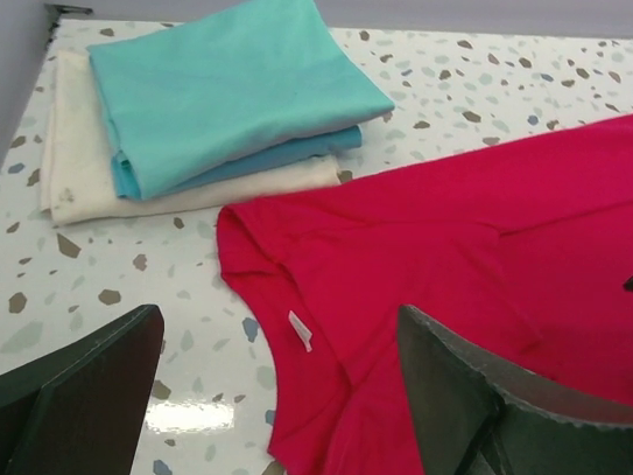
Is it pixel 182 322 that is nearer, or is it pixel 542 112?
pixel 182 322

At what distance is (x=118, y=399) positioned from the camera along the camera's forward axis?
110mm

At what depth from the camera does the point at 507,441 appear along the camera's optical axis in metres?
0.072

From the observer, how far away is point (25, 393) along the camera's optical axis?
0.075m

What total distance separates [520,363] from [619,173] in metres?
0.254

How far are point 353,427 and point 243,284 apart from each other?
5.67 inches

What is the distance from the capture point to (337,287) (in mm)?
390

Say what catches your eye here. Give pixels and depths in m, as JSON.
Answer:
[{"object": "folded teal t-shirt", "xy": [226, 78], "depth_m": 0.413}]

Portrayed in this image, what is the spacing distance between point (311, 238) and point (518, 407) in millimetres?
342

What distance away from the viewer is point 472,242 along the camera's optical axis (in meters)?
0.423

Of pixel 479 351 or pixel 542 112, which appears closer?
pixel 479 351

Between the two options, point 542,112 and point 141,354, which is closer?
point 141,354

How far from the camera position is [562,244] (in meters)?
0.434

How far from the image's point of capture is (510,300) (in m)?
0.396

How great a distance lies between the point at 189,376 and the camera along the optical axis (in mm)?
351

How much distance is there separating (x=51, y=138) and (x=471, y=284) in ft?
1.362

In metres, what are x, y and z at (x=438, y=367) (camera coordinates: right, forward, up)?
(0.028, 0.105, -0.030)

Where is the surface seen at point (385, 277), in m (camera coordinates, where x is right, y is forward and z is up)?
(0.060, 0.399, -0.035)
